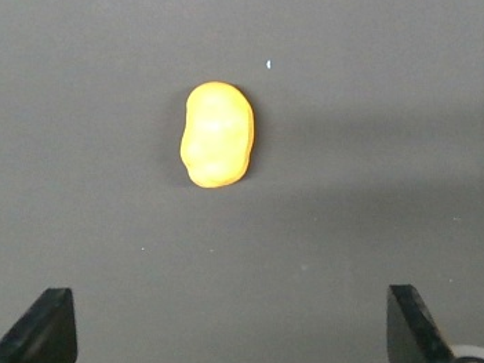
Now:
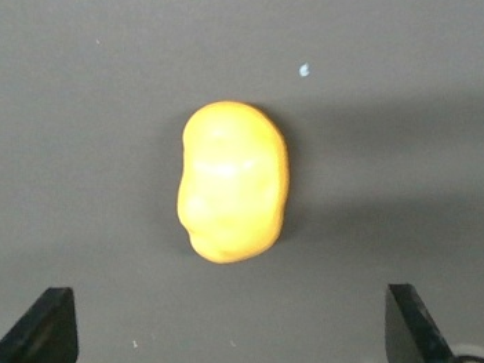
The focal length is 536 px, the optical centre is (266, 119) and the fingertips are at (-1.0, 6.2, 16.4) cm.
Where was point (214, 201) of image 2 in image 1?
[206, 146]
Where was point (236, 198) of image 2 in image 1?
[220, 144]
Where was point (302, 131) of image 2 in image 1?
[265, 105]
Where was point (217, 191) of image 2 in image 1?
[208, 139]
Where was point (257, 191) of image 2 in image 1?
[234, 141]
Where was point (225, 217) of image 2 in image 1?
[212, 157]
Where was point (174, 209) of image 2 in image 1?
[177, 151]
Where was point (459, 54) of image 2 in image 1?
[371, 60]
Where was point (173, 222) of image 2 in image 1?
[176, 160]
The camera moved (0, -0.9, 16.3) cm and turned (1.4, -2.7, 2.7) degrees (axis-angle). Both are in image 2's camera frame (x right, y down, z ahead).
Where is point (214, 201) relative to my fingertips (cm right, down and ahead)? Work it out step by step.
Same point in image 1: (206, 146)
Lens distortion: small
Corrected for the turn = (206, 146) rotated by (-1.4, 2.7, -2.7) degrees = (233, 161)
Parallax in y = 161 - 201 = -40 px
Pixels from centre = 161 - 119 = 42 px
Depth = (focal length * move down - pixels from centre * move ahead) / parallax = (536 * (-0.9) - 42 * 16.3) / (-40) = (-482.4 - 684.6) / (-40) = -1167 / (-40) = 29.2 cm
Right of the camera = (x - centre x) * depth / focal length = (214 - 266) * 29.2 / 536 = -2.8 cm
Down from the camera = (y - centre y) * depth / focal length = (201 - 119) * 29.2 / 536 = 4.5 cm
Offset = (right, down, depth) - fingertips = (-2.8, 4.5, 29.2) - (-1.0, 6.2, 16.4) = (-1.8, -1.7, 12.8) cm
Between the fingers? no
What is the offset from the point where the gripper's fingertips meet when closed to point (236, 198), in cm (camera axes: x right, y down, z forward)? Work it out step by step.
Same point in image 1: (220, 144)
Lens distortion: small
Corrected for the turn = (220, 144) rotated by (-1.4, 2.7, -2.7) degrees = (247, 159)
Parallax in y = 159 - 198 = -39 px
Pixels from centre = 159 - 119 = 40 px
Depth = (focal length * move down - pixels from centre * move ahead) / parallax = (536 * (-0.9) - 40 * 16.3) / (-39) = (-482.4 - 652) / (-39) = -1134.4 / (-39) = 29.1 cm
Right of the camera = (x - centre x) * depth / focal length = (236 - 266) * 29.1 / 536 = -1.6 cm
Down from the camera = (y - centre y) * depth / focal length = (198 - 119) * 29.1 / 536 = 4.3 cm
Offset = (right, down, depth) - fingertips = (-1.6, 4.3, 29.1) - (-1.0, 6.2, 16.4) = (-0.6, -1.9, 12.7) cm
Between the fingers? no
